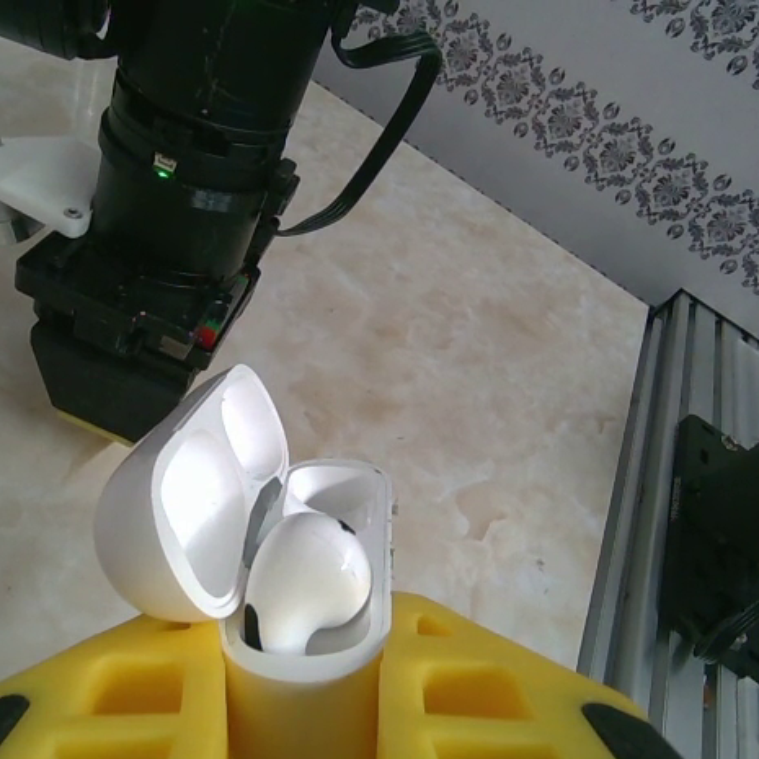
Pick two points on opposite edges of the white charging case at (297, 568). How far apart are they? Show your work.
Physical size ≈ 3.7 cm
Edges: (138, 446), (385, 637)
Size in the image = sqrt((385 - 138)^2 + (637 - 446)^2) = 312 px
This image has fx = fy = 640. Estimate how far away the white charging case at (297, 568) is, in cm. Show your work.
Distance = focal length * physical size / size in the image = 640 * 3.7 / 312 = 7.6 cm
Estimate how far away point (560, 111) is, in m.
0.61
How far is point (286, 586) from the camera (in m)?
0.07
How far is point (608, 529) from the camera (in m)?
0.38
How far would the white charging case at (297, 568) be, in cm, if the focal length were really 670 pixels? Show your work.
Distance = focal length * physical size / size in the image = 670 * 3.7 / 312 = 7.9 cm
